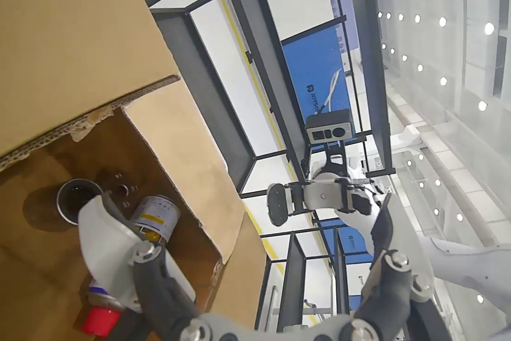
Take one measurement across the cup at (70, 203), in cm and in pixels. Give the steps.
True size: about 4.5 cm
Edge pixels: (60, 216), (89, 180)
Size in the image = sqrt((89 - 60)^2 + (216 - 180)^2) = 46 px
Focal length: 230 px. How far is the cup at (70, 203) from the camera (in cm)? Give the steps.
Distance from the camera = focal length * true size / size in the image = 230 * 4.5 / 46 = 22.5 cm
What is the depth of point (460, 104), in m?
4.622
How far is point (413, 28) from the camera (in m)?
4.646
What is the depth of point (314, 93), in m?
2.836
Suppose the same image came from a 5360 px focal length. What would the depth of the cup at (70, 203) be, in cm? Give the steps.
Distance from the camera = focal length * true size / size in the image = 5360 * 4.5 / 46 = 524.3 cm
